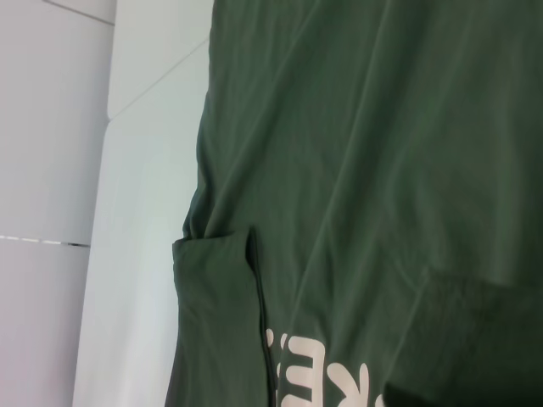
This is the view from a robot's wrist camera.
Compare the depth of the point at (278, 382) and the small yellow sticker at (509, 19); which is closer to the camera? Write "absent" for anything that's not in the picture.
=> absent
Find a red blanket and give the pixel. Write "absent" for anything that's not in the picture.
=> absent
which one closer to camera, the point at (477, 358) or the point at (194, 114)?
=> point at (477, 358)
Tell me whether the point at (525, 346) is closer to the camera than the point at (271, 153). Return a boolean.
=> true
